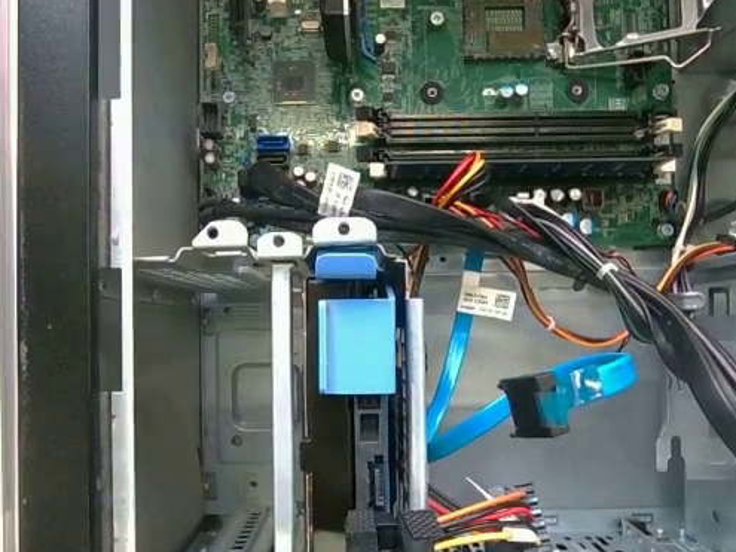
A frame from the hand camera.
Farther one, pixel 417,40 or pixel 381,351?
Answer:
Comparing how far pixel 417,40 and pixel 381,351 are from the camera, the farther is pixel 417,40.
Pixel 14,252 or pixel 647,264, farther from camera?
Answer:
Looking at pixel 14,252 and pixel 647,264, the one further back is pixel 647,264.
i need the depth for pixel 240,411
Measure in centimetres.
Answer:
The depth at pixel 240,411 is 31.1 centimetres.
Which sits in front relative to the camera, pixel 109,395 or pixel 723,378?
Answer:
Between pixel 109,395 and pixel 723,378, the one that comes first in depth is pixel 109,395.
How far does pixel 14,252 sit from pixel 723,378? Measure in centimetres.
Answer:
Taking depth into account, pixel 723,378 and pixel 14,252 are 22.5 centimetres apart.
